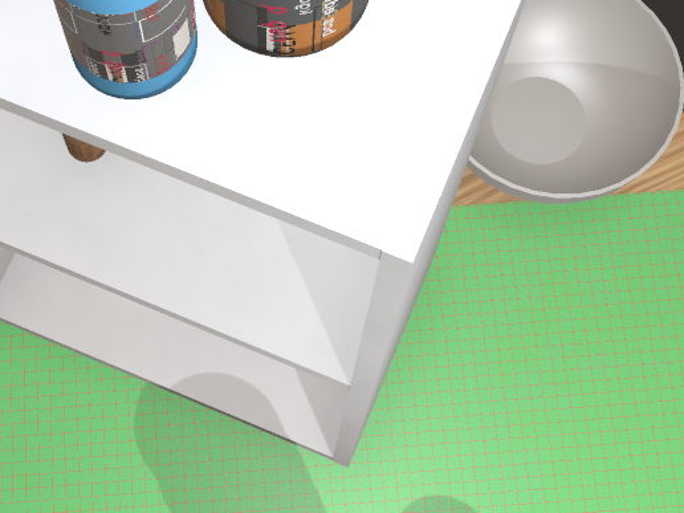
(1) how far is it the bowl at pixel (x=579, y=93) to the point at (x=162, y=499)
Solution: 430 millimeters
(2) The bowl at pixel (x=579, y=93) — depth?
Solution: 1027 millimeters
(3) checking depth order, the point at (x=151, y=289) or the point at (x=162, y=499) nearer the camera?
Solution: The point at (x=151, y=289)
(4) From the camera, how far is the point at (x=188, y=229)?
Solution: 732 millimeters
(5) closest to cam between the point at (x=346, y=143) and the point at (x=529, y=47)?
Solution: The point at (x=346, y=143)
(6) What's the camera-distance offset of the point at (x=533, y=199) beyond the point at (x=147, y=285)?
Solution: 217 millimeters
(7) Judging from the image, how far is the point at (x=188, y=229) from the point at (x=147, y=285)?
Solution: 38 millimeters
